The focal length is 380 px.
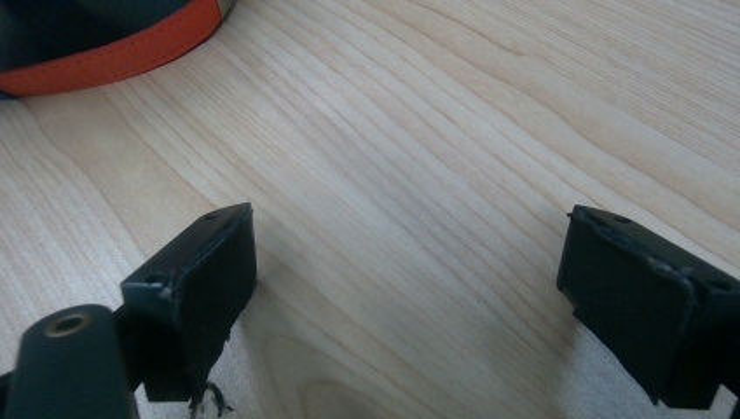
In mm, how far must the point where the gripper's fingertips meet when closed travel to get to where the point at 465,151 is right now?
33

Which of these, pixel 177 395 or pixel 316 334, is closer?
pixel 177 395

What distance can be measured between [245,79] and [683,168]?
14.6 centimetres

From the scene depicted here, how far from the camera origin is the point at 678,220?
0.357 feet

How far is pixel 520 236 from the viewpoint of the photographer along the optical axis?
0.352 ft

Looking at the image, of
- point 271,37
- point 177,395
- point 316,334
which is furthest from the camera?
point 271,37

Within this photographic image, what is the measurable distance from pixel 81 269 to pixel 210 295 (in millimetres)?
59

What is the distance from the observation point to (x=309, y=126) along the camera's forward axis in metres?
0.125

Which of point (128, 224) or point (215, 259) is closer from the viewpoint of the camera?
point (215, 259)

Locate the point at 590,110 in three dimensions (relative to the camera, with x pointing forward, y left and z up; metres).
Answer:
(0.127, -0.074, 0.033)

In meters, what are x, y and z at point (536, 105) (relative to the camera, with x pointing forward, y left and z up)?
(0.128, -0.056, 0.035)

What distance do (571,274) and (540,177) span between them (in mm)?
39

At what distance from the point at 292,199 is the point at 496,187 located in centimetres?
6.1

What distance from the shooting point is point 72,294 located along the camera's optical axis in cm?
9.8

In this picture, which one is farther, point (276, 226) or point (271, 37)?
point (271, 37)

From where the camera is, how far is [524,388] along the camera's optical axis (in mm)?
90

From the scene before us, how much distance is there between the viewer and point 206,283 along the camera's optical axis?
0.068 m

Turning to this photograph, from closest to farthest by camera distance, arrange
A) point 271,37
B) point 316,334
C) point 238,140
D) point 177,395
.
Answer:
1. point 177,395
2. point 316,334
3. point 238,140
4. point 271,37

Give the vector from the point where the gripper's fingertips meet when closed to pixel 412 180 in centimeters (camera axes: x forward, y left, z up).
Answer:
(0.2, -0.4, 1.5)

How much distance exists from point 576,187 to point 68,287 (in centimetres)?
14.4

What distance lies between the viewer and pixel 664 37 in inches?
5.66

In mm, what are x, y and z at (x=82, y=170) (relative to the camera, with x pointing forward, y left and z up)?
(116, 88, 12)

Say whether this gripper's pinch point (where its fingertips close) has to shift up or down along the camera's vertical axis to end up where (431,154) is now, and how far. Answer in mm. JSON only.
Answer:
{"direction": "up", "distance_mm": 24}

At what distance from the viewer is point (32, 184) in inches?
4.46

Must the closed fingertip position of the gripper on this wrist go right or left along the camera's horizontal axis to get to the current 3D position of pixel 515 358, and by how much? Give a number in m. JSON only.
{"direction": "right", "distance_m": 0.027}

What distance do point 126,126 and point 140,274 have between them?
3.37 inches

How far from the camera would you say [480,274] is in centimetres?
10.2
